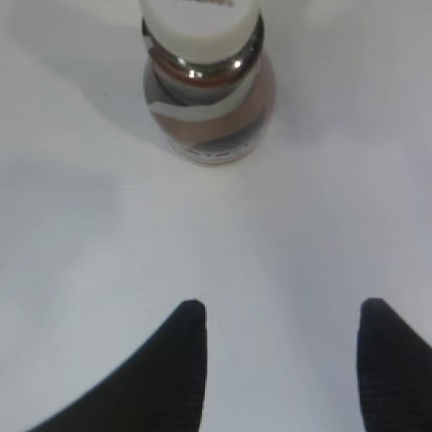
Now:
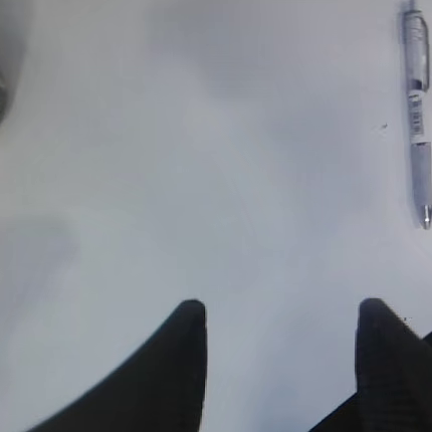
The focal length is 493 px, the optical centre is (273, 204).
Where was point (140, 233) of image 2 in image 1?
[337, 285]
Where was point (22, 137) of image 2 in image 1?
[261, 171]
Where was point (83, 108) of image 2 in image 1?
[319, 157]
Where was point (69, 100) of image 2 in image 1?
[309, 148]
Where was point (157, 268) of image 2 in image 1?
[344, 323]
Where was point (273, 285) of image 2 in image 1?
out of view
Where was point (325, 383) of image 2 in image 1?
out of view
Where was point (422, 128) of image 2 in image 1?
out of view
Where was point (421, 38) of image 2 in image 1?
out of view
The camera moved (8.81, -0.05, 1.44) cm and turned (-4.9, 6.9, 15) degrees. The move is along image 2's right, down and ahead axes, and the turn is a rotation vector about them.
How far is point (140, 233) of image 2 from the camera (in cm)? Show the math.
Same point in image 1: (337, 285)
Lens distortion: small
With the camera's turn undone = (337, 285) rotated by (4.9, -6.9, -15) degrees = (291, 231)
Shift in x = 291 − 140 = 151 px
Pixels from centre = 291 − 273 = 18 px
Depth = (focal length × move right − pixels from centre × move ahead) / shift = (493 × 8.81 − 18 × 1.44) / 151 = (4343.33 − 25.92) / 151 = 4317.41 / 151 = 28.6 cm
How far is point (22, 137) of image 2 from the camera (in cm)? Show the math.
Same point in image 1: (261, 171)
Lens distortion: small
With the camera's turn undone = (261, 171) rotated by (4.9, -6.9, -15) degrees = (187, 140)
Shift in x = 187 − 22 = 165 px
Pixels from centre = 187 − 273 = -86 px
Depth = (focal length × move right − pixels from centre × move ahead) / shift = (493 × 8.81 − (-86) × 1.44) / 165 = (4343.33 − (-123.84)) / 165 = 4467.17 / 165 = 27.1 cm
